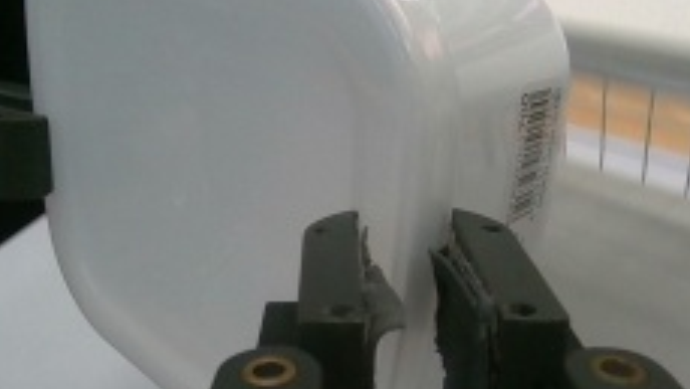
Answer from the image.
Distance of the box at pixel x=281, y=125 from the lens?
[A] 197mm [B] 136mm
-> [B] 136mm
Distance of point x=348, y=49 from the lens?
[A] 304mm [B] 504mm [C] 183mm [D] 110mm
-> [D] 110mm
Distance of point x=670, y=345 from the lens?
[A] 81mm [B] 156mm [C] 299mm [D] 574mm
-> [C] 299mm
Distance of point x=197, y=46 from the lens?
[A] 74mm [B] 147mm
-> [B] 147mm
